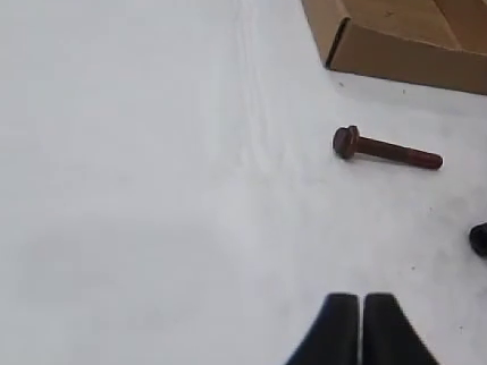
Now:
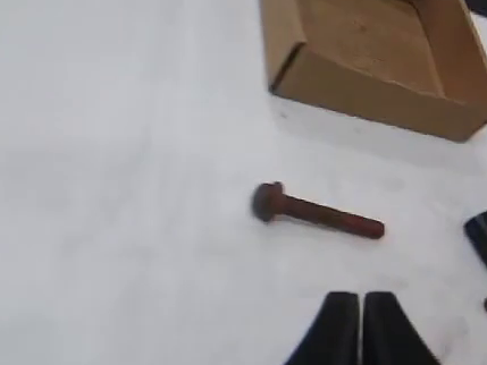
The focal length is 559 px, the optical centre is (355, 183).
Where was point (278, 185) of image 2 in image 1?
[353, 128]
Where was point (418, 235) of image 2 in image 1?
[469, 165]
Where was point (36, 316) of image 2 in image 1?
[198, 229]
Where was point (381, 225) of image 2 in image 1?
[439, 157]
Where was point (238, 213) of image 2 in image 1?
[324, 154]
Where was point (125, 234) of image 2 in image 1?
[244, 173]
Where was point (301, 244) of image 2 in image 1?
[376, 175]
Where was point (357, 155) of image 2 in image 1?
[406, 109]
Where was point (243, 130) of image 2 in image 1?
[312, 97]
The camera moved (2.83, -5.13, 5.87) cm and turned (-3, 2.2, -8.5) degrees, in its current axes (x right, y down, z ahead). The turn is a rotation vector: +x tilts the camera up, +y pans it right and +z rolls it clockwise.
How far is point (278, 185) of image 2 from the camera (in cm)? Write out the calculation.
Match in image 1: (353, 128)
Lens distortion: small
With the camera's turn undone = (353, 128) rotated by (3, -2.2, 8.5) degrees = (342, 97)
Parallax in y = 97 − 185 = -88 px
Pixels from centre = 97 − 183 = -86 px
Depth = (focal length × move down − pixels from centre × move ahead) ÷ parallax = (559 × (-5.13) − (-86) × 5.87) ÷ (-88) = (-2867.67 − (-504.82)) ÷ (-88) = -2362.85 ÷ (-88) = 26.9 cm
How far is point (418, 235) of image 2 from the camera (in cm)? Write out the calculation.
Match in image 1: (469, 165)
Lens distortion: small
With the camera's turn undone = (469, 165) rotated by (3, -2.2, 8.5) degrees = (451, 151)
Parallax in y = 151 − 235 = -84 px
Pixels from centre = 151 − 183 = -32 px
Depth = (focal length × move down − pixels from centre × move ahead) ÷ parallax = (559 × (-5.13) − (-32) × 5.87) ÷ (-84) = (-2867.67 − (-187.84)) ÷ (-84) = -2679.83 ÷ (-84) = 31.9 cm
